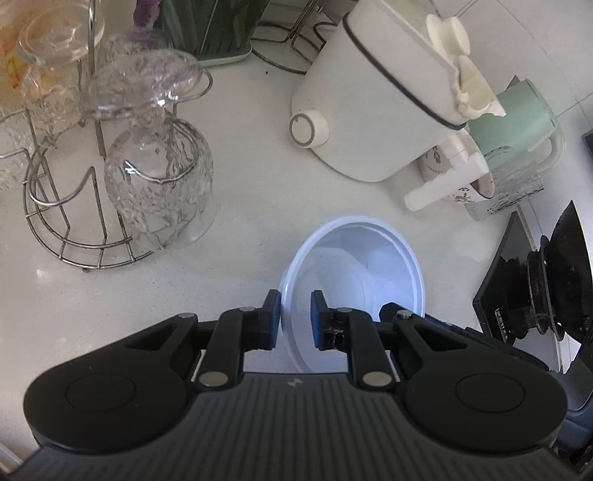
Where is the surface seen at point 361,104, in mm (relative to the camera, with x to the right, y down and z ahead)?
(58, -115, 227)

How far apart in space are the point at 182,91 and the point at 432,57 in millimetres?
177

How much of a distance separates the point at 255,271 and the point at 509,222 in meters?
0.665

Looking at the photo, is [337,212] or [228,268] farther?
[337,212]

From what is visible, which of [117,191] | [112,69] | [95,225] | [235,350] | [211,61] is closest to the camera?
[235,350]

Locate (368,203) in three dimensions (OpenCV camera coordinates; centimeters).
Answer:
(8.5, -3.4, 31.9)

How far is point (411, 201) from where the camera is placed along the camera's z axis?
1.029ft

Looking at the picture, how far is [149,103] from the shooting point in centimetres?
10.6

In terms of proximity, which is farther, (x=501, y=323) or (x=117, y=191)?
(x=501, y=323)

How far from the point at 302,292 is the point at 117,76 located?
0.172 metres

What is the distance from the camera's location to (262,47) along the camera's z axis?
34.3 centimetres

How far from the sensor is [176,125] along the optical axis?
0.133 m

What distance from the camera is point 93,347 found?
0.487 ft

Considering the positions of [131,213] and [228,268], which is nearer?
[131,213]

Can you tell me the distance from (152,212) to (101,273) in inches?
3.35

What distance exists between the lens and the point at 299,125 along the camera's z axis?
266 millimetres

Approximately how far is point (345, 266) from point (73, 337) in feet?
0.710

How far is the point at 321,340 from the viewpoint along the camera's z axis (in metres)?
0.108

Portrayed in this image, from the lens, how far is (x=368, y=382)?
59 millimetres

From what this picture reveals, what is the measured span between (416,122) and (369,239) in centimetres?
11.9

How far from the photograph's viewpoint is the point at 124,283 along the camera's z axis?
0.177 m

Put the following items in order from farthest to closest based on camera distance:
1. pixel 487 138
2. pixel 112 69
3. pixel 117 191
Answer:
pixel 487 138
pixel 117 191
pixel 112 69

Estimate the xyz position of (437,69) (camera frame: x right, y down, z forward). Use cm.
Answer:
(10.8, -12.6, 16.7)
